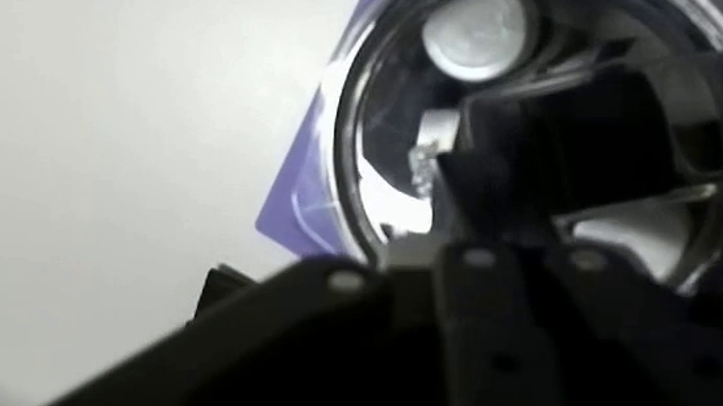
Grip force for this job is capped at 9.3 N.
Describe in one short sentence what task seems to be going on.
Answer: The gripper seems to be reaching into a clear round container, perhaps to pick up or place something.
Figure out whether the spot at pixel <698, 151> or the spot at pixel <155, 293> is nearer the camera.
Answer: The spot at pixel <698, 151>.
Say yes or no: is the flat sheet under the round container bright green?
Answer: No, it's purple.
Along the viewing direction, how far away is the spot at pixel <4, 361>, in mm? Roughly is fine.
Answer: Roughly 380 mm.
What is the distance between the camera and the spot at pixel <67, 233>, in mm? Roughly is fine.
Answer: Roughly 354 mm.
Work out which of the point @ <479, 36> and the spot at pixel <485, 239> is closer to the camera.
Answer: The spot at pixel <485, 239>.
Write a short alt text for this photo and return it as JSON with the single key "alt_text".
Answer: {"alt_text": "Blurry close-up of a dark gripper over a clear round container on a purple sheet, with a pale surface beside it"}
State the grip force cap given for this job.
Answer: The grip force is capped at 9.3 N.
